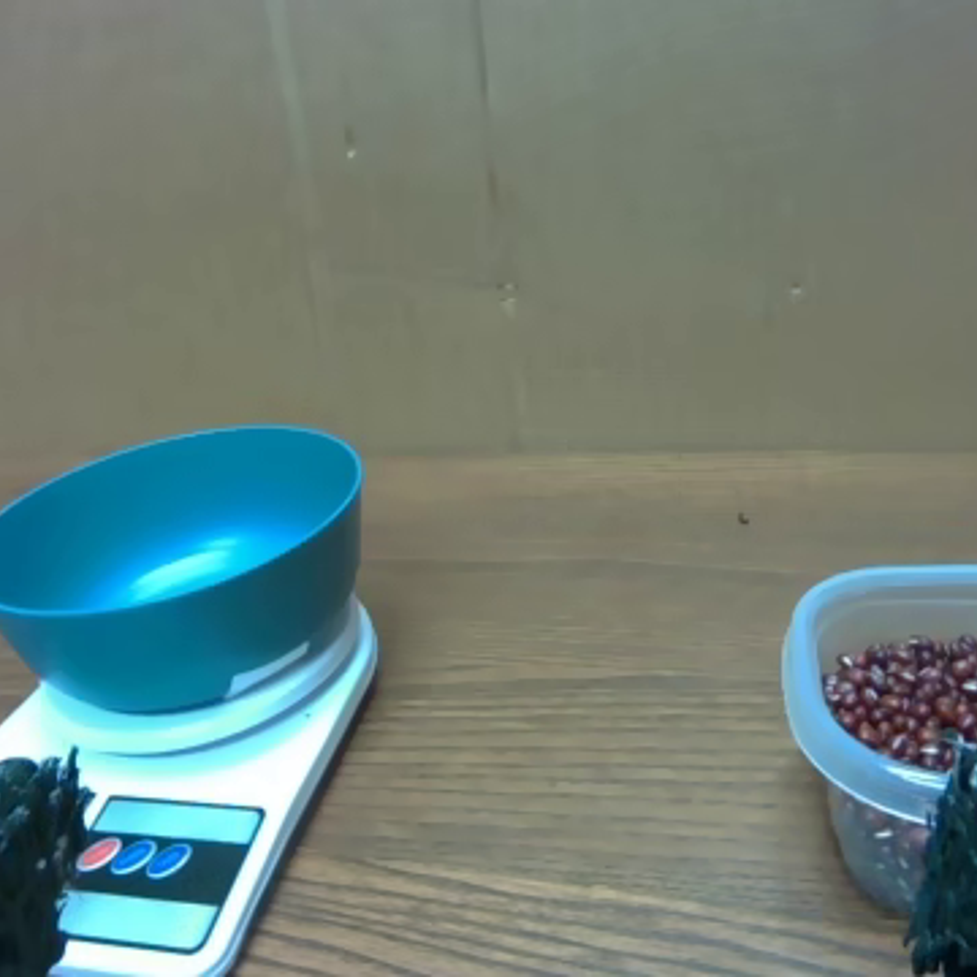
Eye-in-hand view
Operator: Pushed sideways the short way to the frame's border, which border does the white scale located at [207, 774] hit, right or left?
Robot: Left
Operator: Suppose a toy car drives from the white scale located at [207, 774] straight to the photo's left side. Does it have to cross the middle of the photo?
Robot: No
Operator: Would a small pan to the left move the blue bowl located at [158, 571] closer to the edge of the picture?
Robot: No
